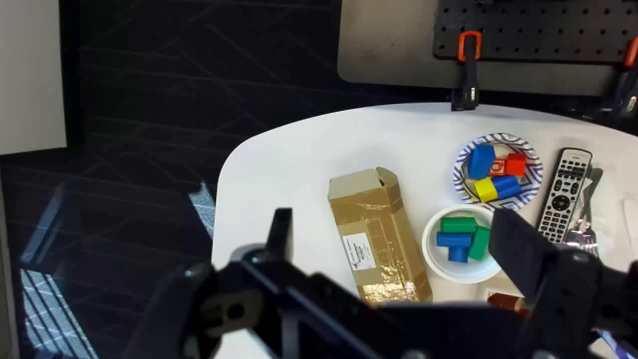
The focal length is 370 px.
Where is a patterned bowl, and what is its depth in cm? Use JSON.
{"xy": [508, 143], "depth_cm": 67.5}
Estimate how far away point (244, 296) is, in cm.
11.3
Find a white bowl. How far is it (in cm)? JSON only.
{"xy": [472, 272], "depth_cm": 70.5}
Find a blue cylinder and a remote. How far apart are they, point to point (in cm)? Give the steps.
Blue cylinder: pixel (448, 240), depth ≈ 71.3 cm
Remote: pixel (574, 157), depth ≈ 65.9 cm
Offset across the image ≈ 26.1 cm
Depth offset = 71.3 - 65.9 = 5.4 cm
Total distance = sqrt(offset across the image^2 + depth offset^2) = sqrt(26.1^2 + 5.4^2) = 26.7 cm
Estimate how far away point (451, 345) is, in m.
0.083
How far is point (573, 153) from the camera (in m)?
0.658
